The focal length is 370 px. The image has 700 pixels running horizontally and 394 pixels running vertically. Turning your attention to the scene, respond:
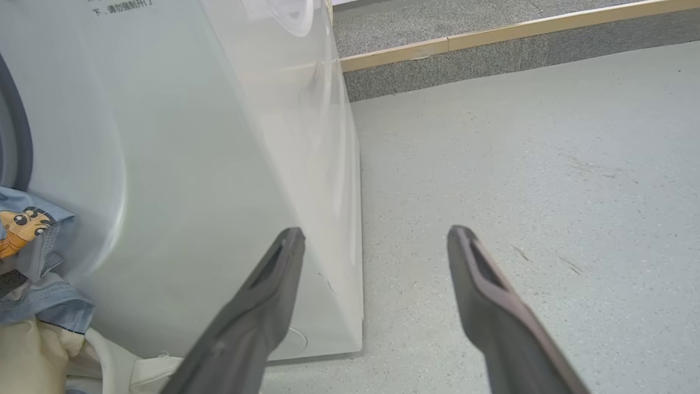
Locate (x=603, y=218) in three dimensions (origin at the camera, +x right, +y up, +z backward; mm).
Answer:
(399, -35, -546)

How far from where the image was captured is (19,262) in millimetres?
275

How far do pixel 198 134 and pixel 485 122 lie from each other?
2.289 feet

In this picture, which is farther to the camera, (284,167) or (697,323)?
(697,323)

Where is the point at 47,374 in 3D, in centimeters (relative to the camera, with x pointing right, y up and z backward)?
(-25.8, -15.1, -32.1)

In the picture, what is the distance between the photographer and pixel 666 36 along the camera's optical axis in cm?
79.7

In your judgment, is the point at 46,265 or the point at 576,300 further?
the point at 576,300

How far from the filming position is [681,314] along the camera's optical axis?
0.424 m

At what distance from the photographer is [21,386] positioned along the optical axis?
309 mm

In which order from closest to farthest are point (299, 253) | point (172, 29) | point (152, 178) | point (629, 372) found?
point (299, 253), point (172, 29), point (152, 178), point (629, 372)

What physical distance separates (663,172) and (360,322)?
1.879 ft

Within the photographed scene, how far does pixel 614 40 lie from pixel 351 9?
2.268ft

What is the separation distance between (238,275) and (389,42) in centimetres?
71.7

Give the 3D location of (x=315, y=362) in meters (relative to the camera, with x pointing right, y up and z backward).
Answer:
(-0.045, -0.213, -0.481)

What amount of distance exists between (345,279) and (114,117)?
0.271m

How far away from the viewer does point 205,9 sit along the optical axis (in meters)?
0.170

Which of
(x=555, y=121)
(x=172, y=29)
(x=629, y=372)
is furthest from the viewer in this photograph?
(x=555, y=121)

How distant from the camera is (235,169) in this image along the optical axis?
23.5 centimetres

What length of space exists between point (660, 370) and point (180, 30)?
0.559 m

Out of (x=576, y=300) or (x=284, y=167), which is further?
(x=576, y=300)

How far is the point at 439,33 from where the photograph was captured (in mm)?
839

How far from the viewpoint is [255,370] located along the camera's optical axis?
0.075 meters

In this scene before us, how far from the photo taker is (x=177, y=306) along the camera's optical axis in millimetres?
359
